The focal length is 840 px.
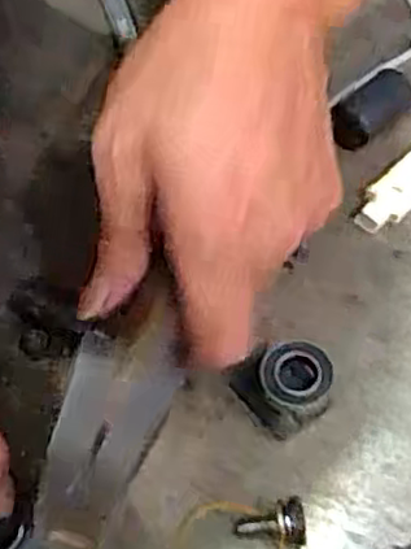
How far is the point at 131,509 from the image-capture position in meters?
0.345

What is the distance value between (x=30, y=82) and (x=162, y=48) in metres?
0.175

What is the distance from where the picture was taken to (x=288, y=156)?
0.293m

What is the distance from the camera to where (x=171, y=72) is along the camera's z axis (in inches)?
11.25

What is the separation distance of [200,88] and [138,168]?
0.032m

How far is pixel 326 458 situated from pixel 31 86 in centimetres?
24.2

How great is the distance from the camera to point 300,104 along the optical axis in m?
0.300

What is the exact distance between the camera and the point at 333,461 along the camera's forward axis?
0.365 metres

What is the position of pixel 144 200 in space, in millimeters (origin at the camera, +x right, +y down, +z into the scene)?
(-21, -25, 289)

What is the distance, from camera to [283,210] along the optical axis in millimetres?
290

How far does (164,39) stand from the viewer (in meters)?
0.292

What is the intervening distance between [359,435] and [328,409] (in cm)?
1.7

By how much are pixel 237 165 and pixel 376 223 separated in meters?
0.158

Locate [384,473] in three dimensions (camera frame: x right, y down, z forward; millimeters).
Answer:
(76, 85, 363)

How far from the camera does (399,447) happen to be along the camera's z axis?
370mm

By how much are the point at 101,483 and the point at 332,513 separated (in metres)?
0.098

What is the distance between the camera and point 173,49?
0.948ft

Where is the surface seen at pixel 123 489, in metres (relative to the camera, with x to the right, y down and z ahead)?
(-0.034, 0.091, 0.349)
